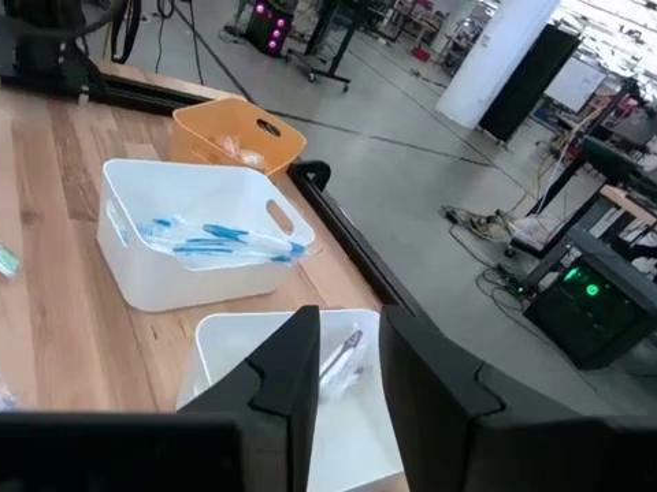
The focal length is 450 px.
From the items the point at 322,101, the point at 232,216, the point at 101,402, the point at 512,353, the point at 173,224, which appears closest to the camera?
the point at 101,402

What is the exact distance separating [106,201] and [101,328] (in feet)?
0.395

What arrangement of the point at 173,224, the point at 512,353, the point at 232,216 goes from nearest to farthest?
the point at 173,224, the point at 232,216, the point at 512,353

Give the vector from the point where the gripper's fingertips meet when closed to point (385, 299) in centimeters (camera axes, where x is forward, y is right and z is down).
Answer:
(49.0, 7.0, 5.3)

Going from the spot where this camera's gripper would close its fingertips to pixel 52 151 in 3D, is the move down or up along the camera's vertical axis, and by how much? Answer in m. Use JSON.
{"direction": "up", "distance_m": 0.134}

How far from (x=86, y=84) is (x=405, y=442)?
2.346ft

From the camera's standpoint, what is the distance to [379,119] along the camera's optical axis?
4.915 metres

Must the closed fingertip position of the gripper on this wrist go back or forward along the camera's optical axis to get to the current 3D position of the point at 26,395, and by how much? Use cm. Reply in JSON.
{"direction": "forward", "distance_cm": 18.8}

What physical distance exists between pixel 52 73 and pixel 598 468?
0.752 metres

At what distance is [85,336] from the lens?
1.160 feet

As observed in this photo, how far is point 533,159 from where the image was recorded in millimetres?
6200

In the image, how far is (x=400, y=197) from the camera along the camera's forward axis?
347.4cm

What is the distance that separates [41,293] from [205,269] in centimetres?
13.8

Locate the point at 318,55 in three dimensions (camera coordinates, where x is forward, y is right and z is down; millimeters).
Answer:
(5109, -122, -2197)

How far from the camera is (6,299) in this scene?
344 mm

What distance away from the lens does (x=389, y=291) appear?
0.599 metres

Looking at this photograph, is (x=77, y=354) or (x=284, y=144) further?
(x=284, y=144)

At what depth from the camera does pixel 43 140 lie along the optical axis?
1.725 ft

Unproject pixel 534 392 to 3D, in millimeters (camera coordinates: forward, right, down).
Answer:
(66, 30, 21)

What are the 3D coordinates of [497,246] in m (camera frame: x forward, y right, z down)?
(3.570, 1.333, 0.005)

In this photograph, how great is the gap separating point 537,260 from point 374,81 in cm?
330.3

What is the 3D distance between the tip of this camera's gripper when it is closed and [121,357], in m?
0.310

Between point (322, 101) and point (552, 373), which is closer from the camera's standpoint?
point (552, 373)

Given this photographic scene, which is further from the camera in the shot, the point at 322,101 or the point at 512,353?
the point at 322,101

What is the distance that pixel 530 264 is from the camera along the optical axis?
11.252 feet

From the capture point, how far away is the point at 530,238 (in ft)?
11.529

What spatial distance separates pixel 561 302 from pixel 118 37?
269.3 cm
